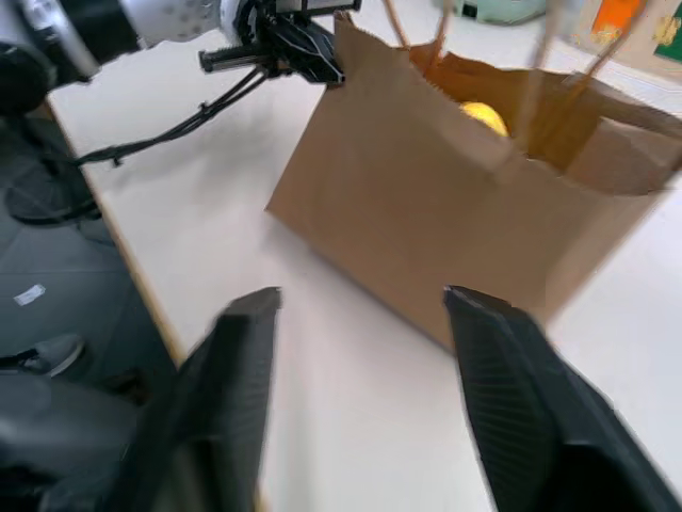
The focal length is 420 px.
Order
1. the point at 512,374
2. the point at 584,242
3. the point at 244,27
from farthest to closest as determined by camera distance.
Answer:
the point at 244,27 > the point at 584,242 > the point at 512,374

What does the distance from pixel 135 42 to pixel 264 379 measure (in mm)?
309

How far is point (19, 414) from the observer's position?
1.217 ft

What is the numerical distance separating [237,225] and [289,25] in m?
0.149

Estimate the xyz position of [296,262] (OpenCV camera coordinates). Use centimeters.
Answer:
(-2.7, 0.6, 31.0)

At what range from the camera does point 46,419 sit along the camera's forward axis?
386 millimetres

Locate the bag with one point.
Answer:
[448,203]

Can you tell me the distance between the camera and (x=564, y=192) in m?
0.185

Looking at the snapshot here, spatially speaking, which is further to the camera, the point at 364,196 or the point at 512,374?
the point at 364,196

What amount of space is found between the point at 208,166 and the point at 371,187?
0.643ft

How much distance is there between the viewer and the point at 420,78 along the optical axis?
208mm

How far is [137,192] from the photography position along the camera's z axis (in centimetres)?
36.0

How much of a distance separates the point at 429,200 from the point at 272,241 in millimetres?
142

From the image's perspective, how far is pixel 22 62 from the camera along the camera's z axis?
0.873ft

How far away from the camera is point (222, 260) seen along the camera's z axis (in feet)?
1.023

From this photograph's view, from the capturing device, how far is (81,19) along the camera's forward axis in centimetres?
27.4

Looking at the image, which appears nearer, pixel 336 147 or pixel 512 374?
pixel 512 374

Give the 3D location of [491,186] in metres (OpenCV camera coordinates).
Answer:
(0.075, -0.033, 0.200)
